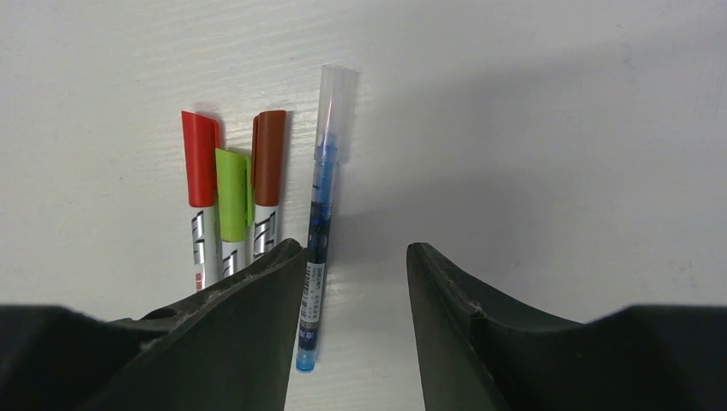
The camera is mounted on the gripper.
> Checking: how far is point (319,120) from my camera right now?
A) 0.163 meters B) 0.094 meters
A
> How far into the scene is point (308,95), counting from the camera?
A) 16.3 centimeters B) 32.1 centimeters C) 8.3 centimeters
A
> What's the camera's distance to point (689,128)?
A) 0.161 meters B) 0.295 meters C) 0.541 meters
A
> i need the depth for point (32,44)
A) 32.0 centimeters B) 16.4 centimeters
B
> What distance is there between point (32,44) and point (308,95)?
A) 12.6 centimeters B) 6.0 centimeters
A
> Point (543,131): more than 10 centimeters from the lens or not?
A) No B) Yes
B
